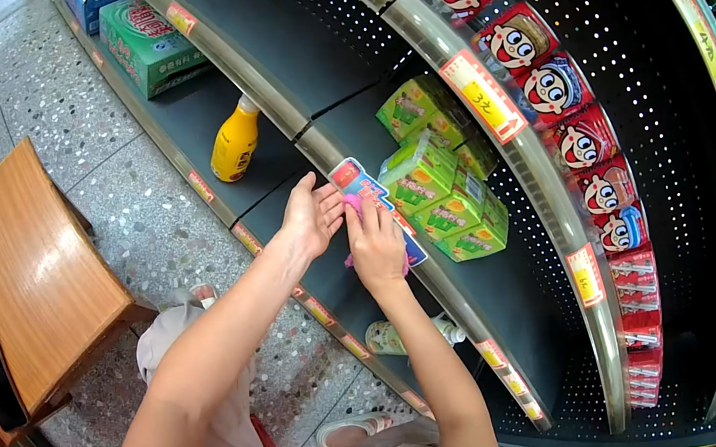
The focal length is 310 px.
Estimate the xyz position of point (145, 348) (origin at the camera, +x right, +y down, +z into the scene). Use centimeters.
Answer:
(-25.4, 14.6, 28.0)

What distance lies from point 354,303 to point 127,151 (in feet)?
2.70

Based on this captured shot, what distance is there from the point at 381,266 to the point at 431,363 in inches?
5.96

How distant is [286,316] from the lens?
830 mm

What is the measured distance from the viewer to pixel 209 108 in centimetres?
74.8

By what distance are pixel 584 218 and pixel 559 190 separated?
77 millimetres

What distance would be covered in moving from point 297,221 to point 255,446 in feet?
1.10

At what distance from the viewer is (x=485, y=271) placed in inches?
21.34

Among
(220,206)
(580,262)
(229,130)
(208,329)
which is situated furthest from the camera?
(220,206)

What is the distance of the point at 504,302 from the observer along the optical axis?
1.850 feet

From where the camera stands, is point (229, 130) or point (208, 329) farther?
point (229, 130)

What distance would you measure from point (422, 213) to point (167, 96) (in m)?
0.76

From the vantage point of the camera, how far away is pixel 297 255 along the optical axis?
339mm

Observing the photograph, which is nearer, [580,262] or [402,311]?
[580,262]

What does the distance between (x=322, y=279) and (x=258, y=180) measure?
0.30m

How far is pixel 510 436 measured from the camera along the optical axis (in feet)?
2.18

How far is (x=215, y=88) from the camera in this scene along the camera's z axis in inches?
30.06

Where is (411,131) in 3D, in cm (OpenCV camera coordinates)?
(9.2, -15.8, 50.5)

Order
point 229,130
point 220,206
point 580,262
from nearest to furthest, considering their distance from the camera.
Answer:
point 580,262 → point 229,130 → point 220,206

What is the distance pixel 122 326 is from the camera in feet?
1.54

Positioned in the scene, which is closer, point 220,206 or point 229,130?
point 229,130

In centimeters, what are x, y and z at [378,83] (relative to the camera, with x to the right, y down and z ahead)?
(4.7, -28.6, 58.2)

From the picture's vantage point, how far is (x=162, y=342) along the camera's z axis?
274 mm
